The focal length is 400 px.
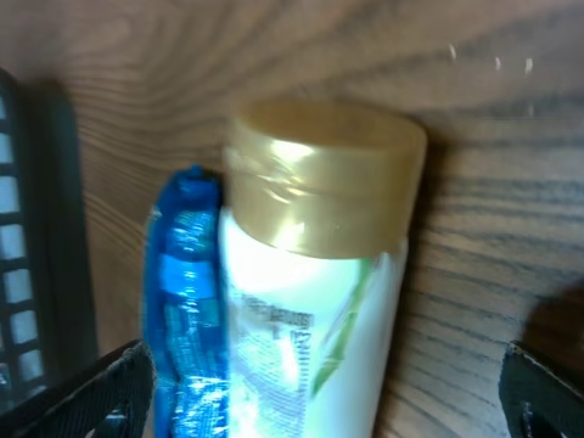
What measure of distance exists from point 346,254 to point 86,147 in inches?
11.59

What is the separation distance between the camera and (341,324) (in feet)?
0.319

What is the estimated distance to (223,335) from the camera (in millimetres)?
173

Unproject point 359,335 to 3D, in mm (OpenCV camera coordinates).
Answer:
(17, 30, 100)

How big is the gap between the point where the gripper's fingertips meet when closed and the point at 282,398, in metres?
0.023

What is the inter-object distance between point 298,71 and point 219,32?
5.3 cm

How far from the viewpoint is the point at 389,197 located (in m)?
0.088

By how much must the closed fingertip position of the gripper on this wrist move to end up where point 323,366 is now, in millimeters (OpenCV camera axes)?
(0, 4, 8)

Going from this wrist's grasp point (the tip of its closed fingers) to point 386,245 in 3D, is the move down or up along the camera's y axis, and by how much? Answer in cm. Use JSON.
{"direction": "up", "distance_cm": 2.8}

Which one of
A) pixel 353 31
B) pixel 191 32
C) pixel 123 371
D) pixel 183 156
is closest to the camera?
pixel 123 371

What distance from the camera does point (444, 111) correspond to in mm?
103

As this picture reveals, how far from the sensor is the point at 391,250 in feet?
0.311

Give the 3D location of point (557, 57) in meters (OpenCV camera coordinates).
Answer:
(0.059, -0.036, 0.082)

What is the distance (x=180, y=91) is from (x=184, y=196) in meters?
0.066

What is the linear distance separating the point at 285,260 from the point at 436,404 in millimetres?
72

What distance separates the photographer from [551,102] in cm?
8.4

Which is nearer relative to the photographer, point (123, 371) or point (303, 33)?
point (123, 371)

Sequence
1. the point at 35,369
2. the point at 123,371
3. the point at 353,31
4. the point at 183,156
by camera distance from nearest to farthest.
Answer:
the point at 123,371 < the point at 353,31 < the point at 183,156 < the point at 35,369

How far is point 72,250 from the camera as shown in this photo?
0.355 m

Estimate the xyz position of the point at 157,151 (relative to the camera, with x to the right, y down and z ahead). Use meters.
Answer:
(-0.076, -0.038, 0.231)

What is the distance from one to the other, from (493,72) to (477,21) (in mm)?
13

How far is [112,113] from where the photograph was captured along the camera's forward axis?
273 millimetres

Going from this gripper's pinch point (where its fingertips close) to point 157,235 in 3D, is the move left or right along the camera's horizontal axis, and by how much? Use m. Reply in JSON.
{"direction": "left", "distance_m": 0.063}

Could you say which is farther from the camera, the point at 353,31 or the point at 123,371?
the point at 353,31

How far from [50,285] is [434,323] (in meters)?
0.335

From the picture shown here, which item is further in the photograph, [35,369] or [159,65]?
[35,369]

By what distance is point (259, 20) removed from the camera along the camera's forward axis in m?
0.152
